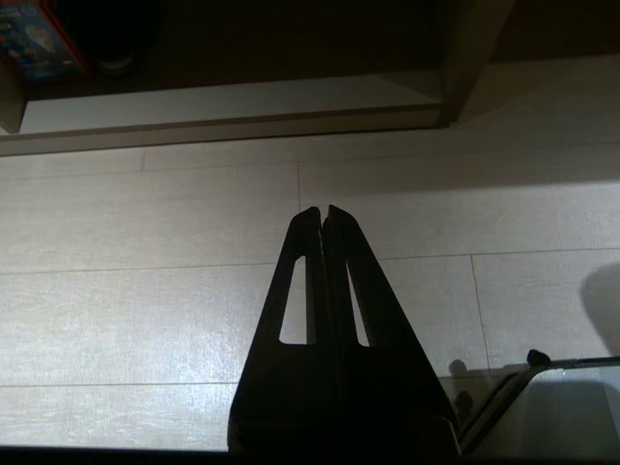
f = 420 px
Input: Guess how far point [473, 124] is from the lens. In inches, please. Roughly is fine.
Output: 32
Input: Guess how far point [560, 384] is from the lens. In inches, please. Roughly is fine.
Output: 17
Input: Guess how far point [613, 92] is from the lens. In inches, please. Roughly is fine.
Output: 32
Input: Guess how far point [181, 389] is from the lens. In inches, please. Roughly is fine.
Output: 26
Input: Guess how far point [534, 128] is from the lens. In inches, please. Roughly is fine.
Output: 31
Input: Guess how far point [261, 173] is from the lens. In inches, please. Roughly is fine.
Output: 31
